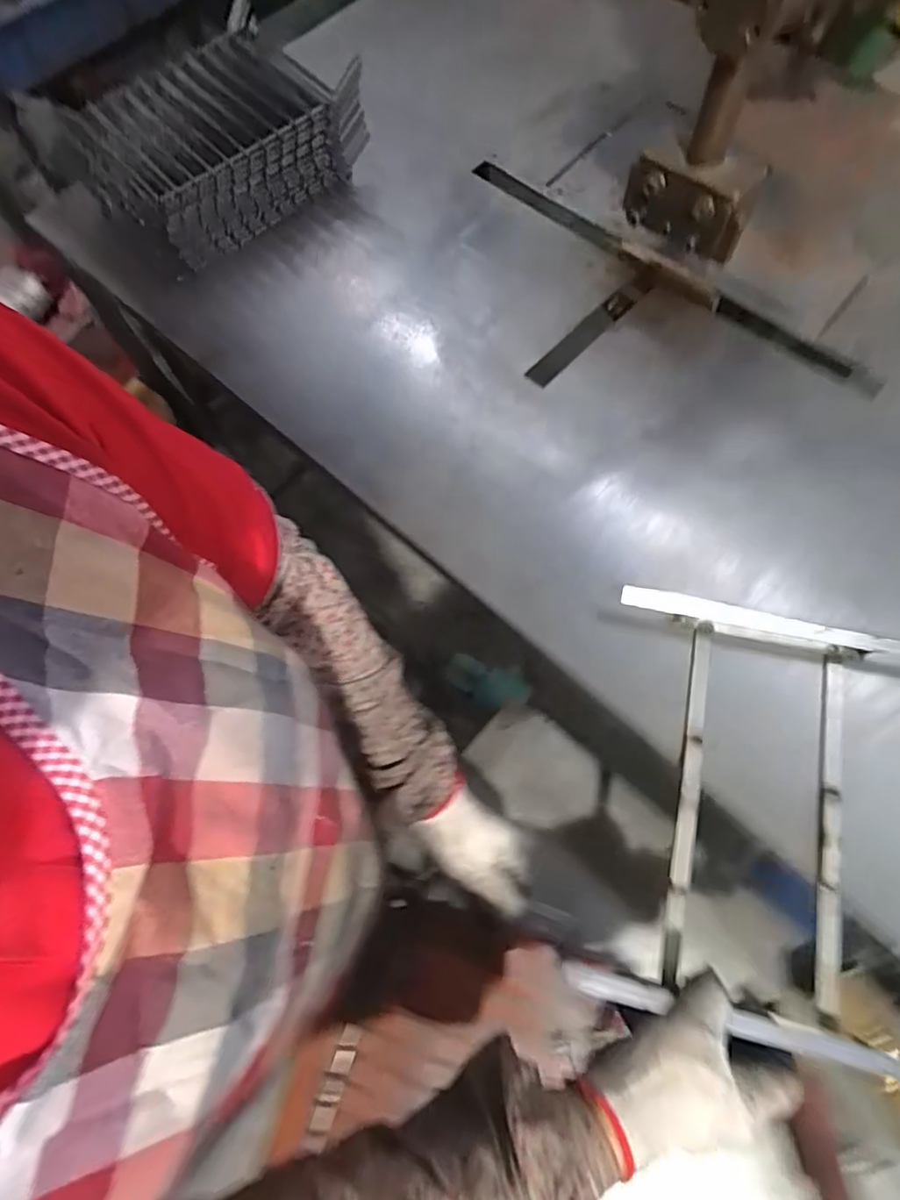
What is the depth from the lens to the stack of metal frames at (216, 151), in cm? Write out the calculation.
Edge pixels: (99, 205), (360, 59)
Actual span across the view: about 33.2 cm
Apparent span = sqrt((360 - 99)^2 + (205 - 59)^2) = 299 px
Focal length: about 600 px
Distance from the camera = focal length * actual span / apparent span = 600 * 33.2 / 299 = 66.6 cm
